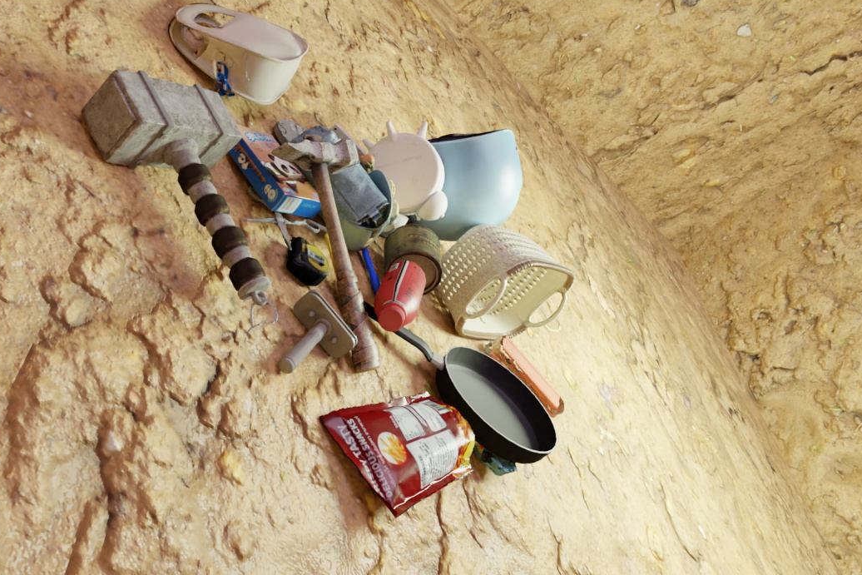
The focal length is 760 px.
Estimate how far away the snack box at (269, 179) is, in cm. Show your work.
Opposite edges: (243, 131), (313, 217)
Actual span parallel to the image plane ≈ 15.3 cm
Span in pixels = √((313 − 243)² + (217 − 131)²) = 111 px
Distance from the camera = focal length × actual span ÷ span in pixels = 760 × 15.3 ÷ 111 = 104.8 cm
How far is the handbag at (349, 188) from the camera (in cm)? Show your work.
Opposite edges: (296, 126), (363, 249)
Actual span parallel to the image plane ≈ 20.6 cm
Span in pixels = √((363 − 296)² + (249 − 126)²) = 140 px
Distance from the camera = focal length × actual span ÷ span in pixels = 760 × 20.6 ÷ 140 = 111.8 cm
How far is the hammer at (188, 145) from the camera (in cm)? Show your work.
Opposite edges: (82, 110), (269, 302)
Actual span parallel to the image plane ≈ 30.8 cm
Span in pixels = √((269 − 82)² + (302 − 110)²) = 268 px
Distance from the camera = focal length × actual span ÷ span in pixels = 760 × 30.8 ÷ 268 = 87.3 cm
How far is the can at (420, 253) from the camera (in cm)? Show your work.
Opposite edges: (424, 226), (424, 293)
Actual span parallel to the image plane ≈ 10.4 cm
Span in pixels = 293 − 226 = 67 px
Distance from the camera = focal length × actual span ÷ span in pixels = 760 × 10.4 ÷ 67 = 118.0 cm
